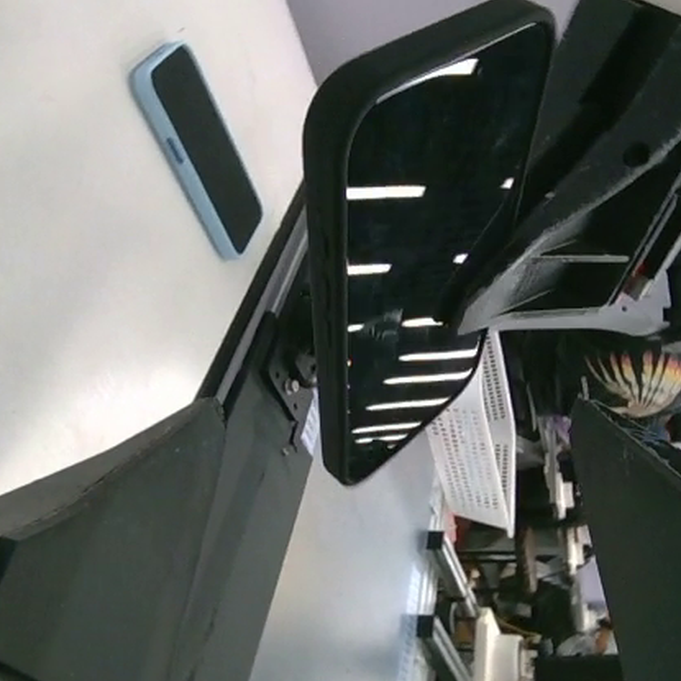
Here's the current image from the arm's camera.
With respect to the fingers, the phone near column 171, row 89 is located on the left.
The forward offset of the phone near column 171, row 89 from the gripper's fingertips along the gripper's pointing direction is 0.32 m.
